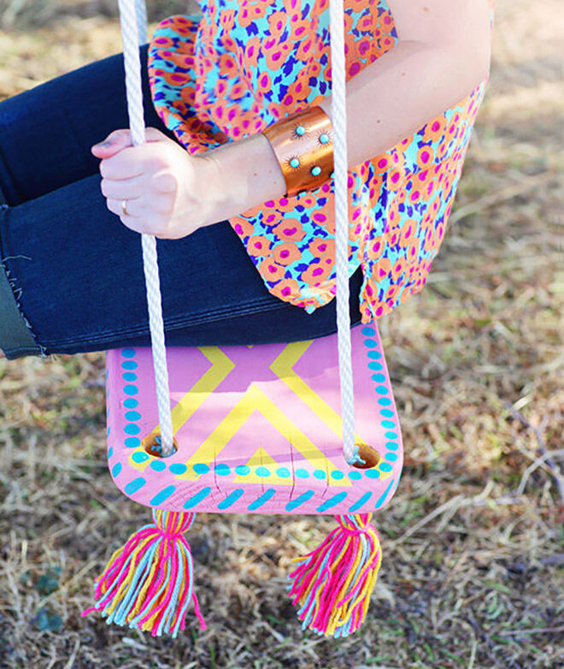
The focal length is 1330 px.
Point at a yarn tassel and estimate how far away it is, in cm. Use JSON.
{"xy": [150, 577], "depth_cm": 123.0}
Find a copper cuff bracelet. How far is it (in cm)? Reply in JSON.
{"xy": [303, 149], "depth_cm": 108.4}
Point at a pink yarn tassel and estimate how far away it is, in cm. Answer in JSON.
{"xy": [338, 577], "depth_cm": 125.4}
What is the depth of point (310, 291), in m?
1.217
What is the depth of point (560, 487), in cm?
162.1
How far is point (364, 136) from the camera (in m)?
1.082
